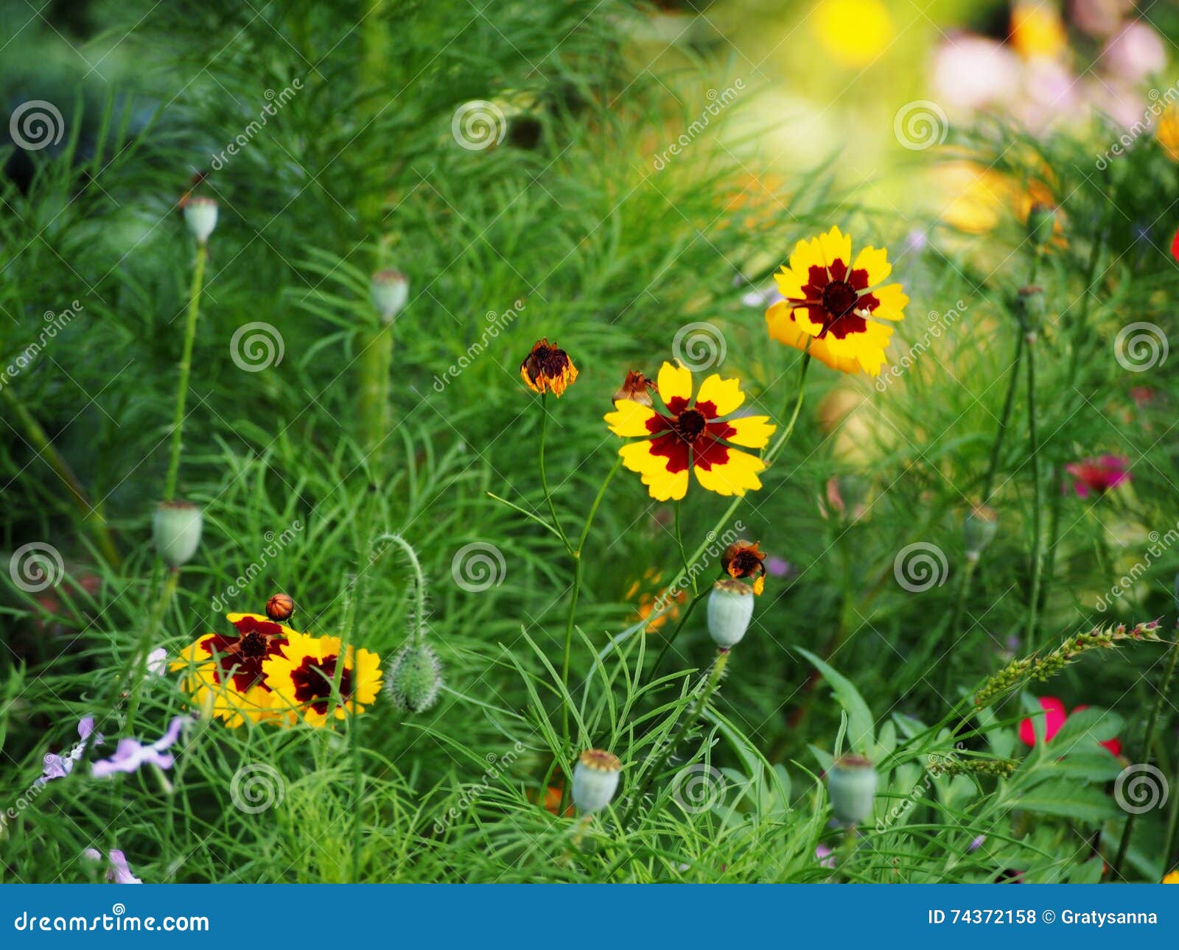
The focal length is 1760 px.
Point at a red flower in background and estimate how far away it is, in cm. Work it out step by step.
Position in the image: (1055, 724)
Edges: (1021, 720), (1120, 740)
Apparent size = sqrt((1120 - 1021)**2 + (740 - 720)**2) = 101 px
Real size ~ 3.3 cm
Distance = focal length * real size / apparent size = 1760 * 3.3 / 101 = 57.5 cm
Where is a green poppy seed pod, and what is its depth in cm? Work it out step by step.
Position in the image: (729, 612)
Edges: (724, 649), (734, 580)
Apparent size = sqrt((734 - 724)**2 + (649 - 580)**2) = 70 px
Real size ~ 1.6 cm
Distance = focal length * real size / apparent size = 1760 * 1.6 / 70 = 40.2 cm
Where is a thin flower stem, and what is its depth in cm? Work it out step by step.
Position in the image: (1035, 498)
Edges: (1033, 336), (1035, 645)
Apparent size = sqrt((1035 - 1033)**2 + (645 - 336)**2) = 309 px
Real size ~ 8.9 cm
Distance = focal length * real size / apparent size = 1760 * 8.9 / 309 = 50.7 cm
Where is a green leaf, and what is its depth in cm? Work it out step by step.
Position in the image: (848, 705)
Edges: (801, 647), (870, 750)
Apparent size = sqrt((870 - 801)**2 + (750 - 647)**2) = 124 px
Real size ~ 3.4 cm
Distance = focal length * real size / apparent size = 1760 * 3.4 / 124 = 48.3 cm
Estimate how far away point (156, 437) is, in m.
0.70
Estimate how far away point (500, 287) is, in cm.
66.3
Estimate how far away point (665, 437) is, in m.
0.46
